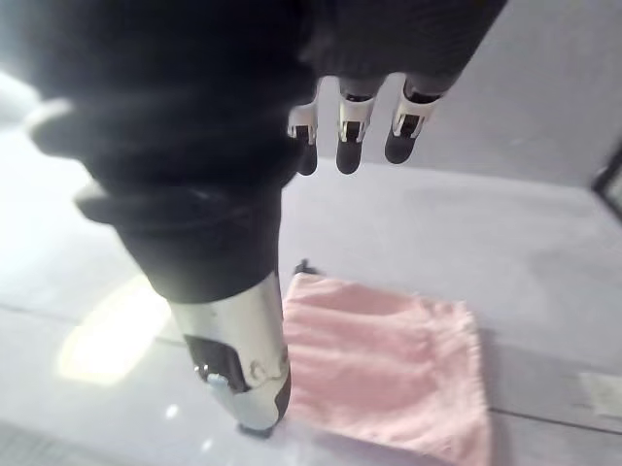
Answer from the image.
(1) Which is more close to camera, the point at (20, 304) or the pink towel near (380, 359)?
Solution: The pink towel near (380, 359).
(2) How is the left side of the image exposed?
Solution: Overexposed, with bright glare
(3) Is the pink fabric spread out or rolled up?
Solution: Spread out
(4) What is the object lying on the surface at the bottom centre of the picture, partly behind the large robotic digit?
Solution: A pink cloth
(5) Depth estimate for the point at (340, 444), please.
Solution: 49.6 centimeters.
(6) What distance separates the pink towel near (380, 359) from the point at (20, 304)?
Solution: 85.8 centimeters.
